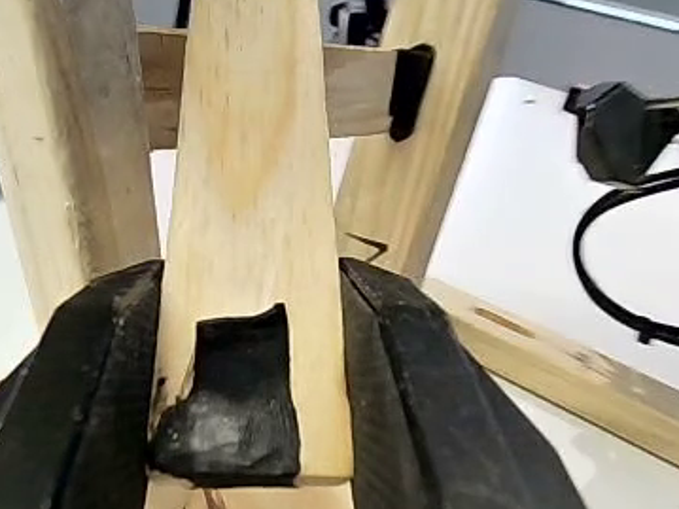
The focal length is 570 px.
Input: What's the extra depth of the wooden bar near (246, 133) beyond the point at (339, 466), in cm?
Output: 2.3 centimeters.
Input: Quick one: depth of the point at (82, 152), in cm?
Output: 10.0 centimeters.
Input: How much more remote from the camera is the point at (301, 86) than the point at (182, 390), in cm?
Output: 2.8 centimeters.
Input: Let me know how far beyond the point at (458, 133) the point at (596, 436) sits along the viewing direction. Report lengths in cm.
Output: 6.7 centimeters.
